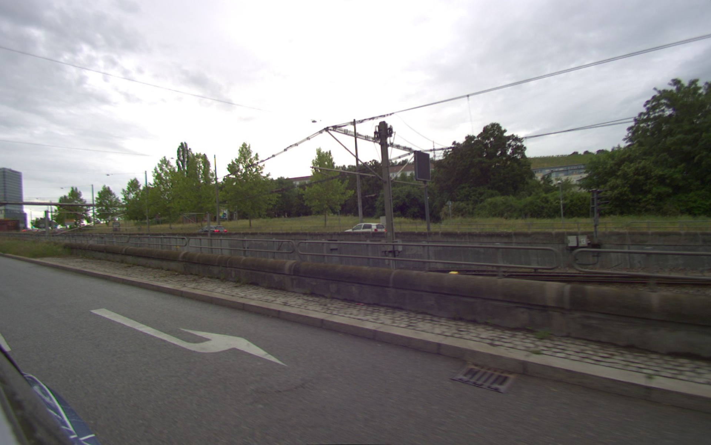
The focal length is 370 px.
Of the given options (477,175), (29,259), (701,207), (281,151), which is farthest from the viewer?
(477,175)

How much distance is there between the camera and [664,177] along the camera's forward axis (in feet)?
113

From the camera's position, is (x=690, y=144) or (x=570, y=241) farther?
(x=690, y=144)

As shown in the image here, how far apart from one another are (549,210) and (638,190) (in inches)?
302

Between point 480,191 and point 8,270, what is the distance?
145 feet

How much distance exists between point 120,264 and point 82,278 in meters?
2.50

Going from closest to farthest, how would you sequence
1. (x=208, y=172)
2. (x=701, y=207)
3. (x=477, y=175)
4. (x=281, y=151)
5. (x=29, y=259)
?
(x=281, y=151) → (x=29, y=259) → (x=701, y=207) → (x=477, y=175) → (x=208, y=172)

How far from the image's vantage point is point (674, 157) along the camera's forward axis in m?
36.4

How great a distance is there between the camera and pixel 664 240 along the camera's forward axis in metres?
16.1

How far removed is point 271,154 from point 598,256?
1594 cm

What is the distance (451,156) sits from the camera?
51.2 metres

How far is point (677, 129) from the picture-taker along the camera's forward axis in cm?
3500

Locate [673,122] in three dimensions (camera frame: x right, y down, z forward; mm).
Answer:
(31248, -9210, 35661)

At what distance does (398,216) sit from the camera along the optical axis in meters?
55.8

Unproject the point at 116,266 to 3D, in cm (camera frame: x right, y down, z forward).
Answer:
(-812, 152, 1284)

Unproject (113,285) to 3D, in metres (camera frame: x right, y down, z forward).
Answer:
(-6.14, 1.61, 9.58)

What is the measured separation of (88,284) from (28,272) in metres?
5.31

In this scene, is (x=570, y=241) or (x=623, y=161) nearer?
(x=570, y=241)

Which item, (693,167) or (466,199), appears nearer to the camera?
(693,167)

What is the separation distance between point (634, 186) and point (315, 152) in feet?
110

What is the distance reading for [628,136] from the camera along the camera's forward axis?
45.8 meters

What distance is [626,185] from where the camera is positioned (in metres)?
35.3

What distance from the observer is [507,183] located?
1844 inches
